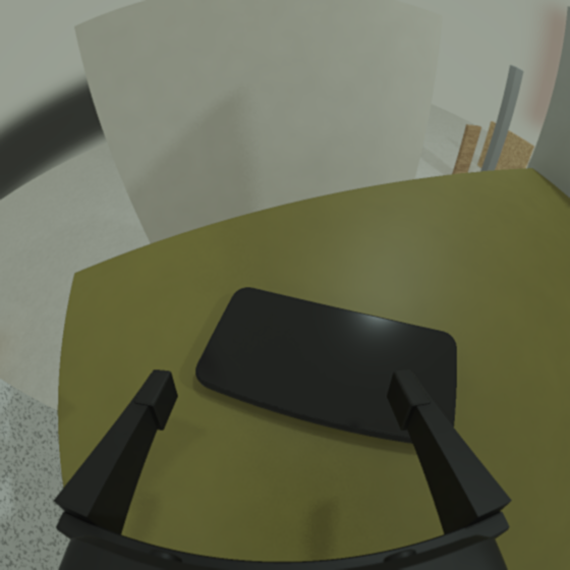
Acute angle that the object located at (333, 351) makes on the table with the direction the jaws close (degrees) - 18°
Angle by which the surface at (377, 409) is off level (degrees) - 0°
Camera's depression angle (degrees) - 51°
